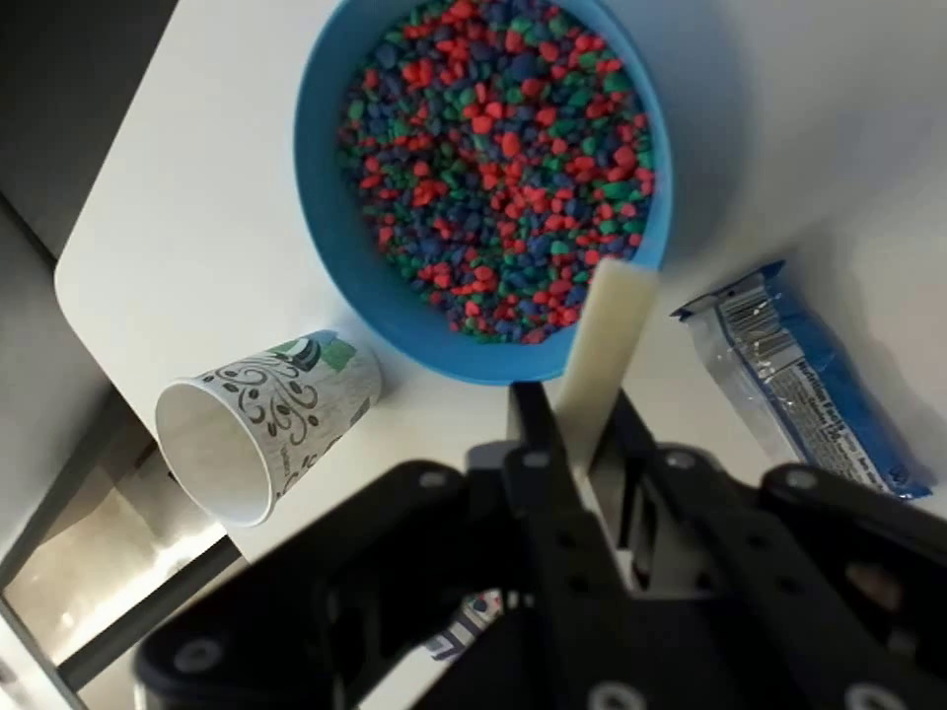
(1) Imagine someone sliding the pale stick-like handle over to the paper cup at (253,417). Right or left, in the image? Answer in JSON.
Solution: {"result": "left"}
(2) If the gripper picked up the pale stick-like handle, would it bring it closer to the camera or farther from the camera to place it at the paper cup? Answer in JSON.
Solution: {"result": "farther"}
(3) Image-space vertical direction needed to move the paper cup onto the pale stick-like handle: up or down? Answer in JSON.
Solution: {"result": "up"}
